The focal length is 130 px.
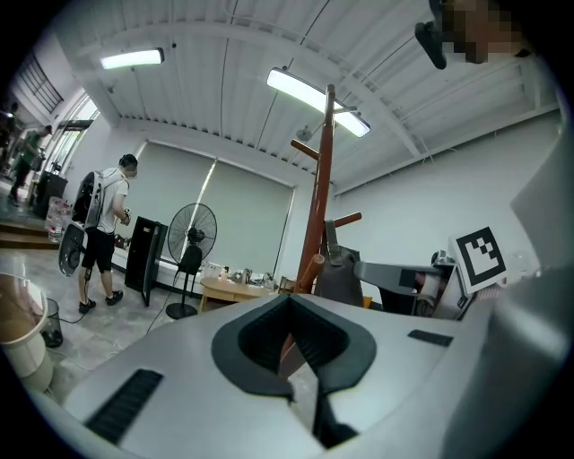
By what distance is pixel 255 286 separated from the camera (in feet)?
7.270

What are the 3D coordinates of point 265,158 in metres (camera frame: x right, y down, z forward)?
(-0.442, -1.431, 2.511)

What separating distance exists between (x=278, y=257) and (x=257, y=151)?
86.14 inches

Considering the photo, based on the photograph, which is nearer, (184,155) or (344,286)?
(344,286)

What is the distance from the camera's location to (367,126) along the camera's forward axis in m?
1.123

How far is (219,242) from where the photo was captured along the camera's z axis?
2.291 metres

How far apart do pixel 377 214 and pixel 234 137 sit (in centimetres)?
291.8

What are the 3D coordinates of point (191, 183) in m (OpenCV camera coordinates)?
(-1.808, -0.868, 2.155)

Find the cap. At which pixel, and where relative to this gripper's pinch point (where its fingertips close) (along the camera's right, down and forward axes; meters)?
[341, 274], offset (0.076, 0.018, 0.090)

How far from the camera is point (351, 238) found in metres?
2.459

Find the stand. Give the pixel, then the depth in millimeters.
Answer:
(322,178), 280 millimeters

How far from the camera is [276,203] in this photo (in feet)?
9.075

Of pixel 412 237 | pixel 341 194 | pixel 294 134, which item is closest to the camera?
pixel 412 237

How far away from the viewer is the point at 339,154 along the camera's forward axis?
208.7 cm

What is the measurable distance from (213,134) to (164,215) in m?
1.773

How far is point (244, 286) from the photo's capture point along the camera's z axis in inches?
80.17

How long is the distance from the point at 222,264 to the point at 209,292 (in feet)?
2.577

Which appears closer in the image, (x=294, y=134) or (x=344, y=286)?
(x=344, y=286)

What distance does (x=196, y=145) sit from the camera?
6.667 feet
